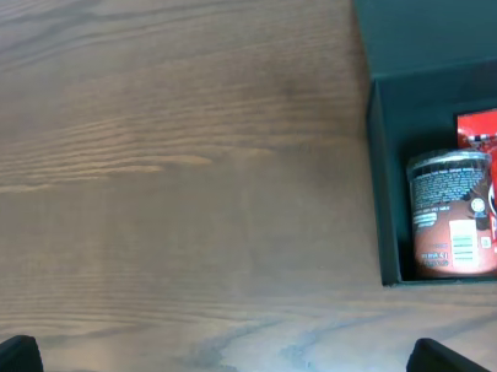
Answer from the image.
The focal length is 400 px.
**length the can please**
~0.102 meters.

